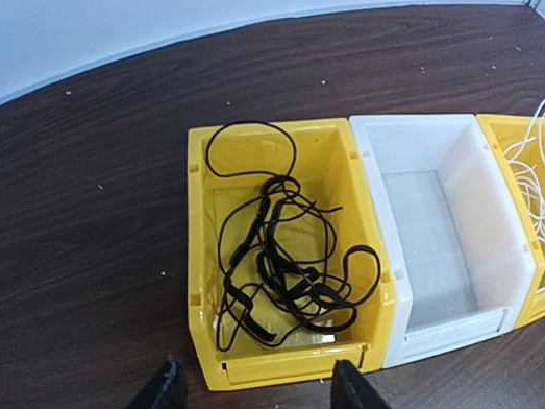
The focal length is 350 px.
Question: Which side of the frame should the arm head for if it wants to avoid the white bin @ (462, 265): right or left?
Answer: Left

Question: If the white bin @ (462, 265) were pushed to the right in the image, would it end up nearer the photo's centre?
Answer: No

